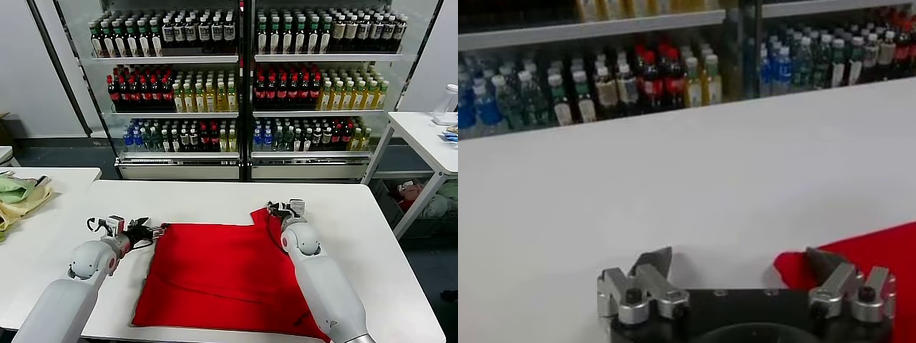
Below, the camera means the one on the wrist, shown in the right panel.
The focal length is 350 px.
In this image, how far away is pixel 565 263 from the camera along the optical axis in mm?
244

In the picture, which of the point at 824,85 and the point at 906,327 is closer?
the point at 906,327

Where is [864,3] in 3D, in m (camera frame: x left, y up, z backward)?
(-0.598, 0.567, -1.125)

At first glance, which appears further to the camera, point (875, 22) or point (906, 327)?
point (875, 22)

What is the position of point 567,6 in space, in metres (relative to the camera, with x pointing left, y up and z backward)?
(0.324, 0.450, -0.989)

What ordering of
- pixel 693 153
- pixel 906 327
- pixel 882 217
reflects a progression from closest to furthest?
pixel 906 327
pixel 882 217
pixel 693 153

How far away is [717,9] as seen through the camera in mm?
1061

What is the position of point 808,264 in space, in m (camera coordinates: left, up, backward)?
(-0.076, -0.058, -0.212)

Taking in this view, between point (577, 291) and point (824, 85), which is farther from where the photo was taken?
point (824, 85)

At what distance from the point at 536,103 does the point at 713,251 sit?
998 mm

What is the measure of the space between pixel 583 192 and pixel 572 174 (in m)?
0.03

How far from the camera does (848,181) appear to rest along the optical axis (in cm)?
29.7

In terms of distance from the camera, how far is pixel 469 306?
0.22 m

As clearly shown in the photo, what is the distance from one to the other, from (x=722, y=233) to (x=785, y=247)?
0.151 feet

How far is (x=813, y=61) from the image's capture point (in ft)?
4.09

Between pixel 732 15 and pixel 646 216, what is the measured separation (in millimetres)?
924

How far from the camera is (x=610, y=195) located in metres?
0.30

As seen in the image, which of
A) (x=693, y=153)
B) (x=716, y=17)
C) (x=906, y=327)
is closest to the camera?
(x=906, y=327)

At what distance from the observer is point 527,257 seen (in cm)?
25.0

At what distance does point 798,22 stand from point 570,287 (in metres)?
1.40

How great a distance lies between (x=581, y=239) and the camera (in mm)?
260

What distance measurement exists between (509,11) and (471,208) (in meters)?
0.85

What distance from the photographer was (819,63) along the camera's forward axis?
1251mm
